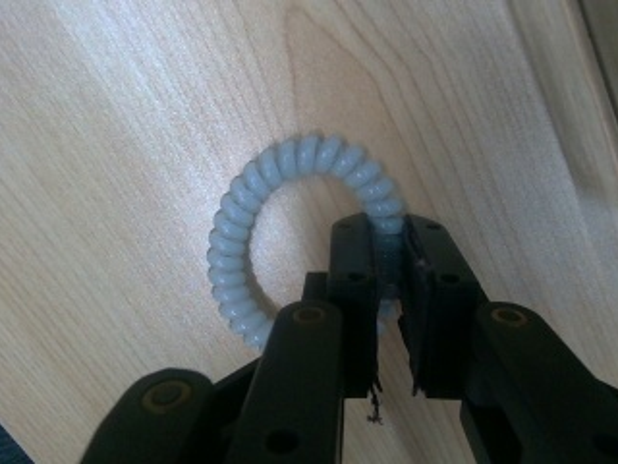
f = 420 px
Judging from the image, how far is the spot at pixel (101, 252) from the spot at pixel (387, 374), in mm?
roughly 83 millimetres
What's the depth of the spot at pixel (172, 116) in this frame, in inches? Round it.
roughly 4 inches
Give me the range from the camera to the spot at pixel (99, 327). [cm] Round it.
roughly 12 centimetres
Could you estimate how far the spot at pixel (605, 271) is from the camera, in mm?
roughly 106 millimetres
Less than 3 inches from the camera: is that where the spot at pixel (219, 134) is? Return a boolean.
false
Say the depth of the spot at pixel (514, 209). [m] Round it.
roughly 0.10 metres
